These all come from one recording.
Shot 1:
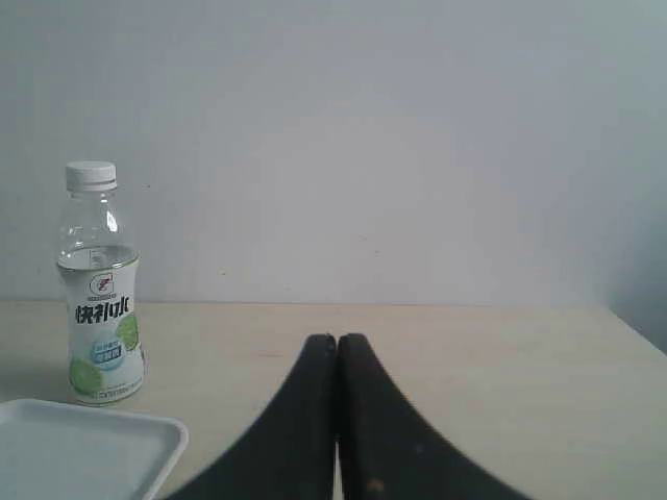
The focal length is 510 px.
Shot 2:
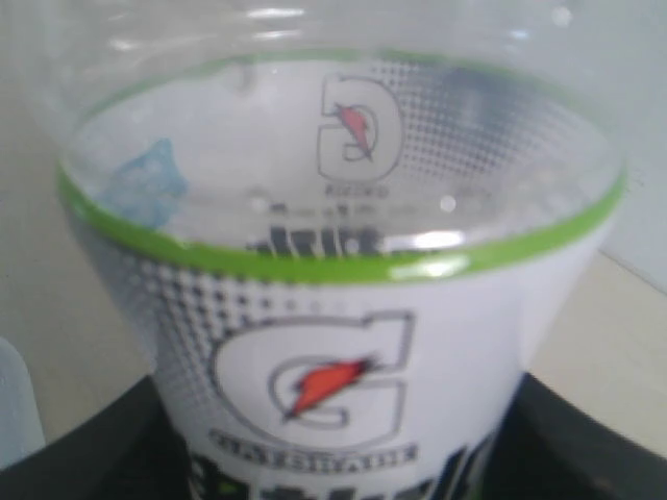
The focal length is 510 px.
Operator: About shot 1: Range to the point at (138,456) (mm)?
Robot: 441
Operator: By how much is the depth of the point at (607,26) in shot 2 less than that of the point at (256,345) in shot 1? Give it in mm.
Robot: 404
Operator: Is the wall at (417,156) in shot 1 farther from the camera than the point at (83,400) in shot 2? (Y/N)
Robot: Y
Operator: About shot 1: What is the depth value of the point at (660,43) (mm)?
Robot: 623
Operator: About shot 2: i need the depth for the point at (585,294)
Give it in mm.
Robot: 263
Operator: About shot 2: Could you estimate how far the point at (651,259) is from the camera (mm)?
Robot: 259
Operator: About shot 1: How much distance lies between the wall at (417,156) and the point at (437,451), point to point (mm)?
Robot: 619
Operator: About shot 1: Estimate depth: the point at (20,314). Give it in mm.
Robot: 685
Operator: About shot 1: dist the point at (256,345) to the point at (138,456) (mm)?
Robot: 206
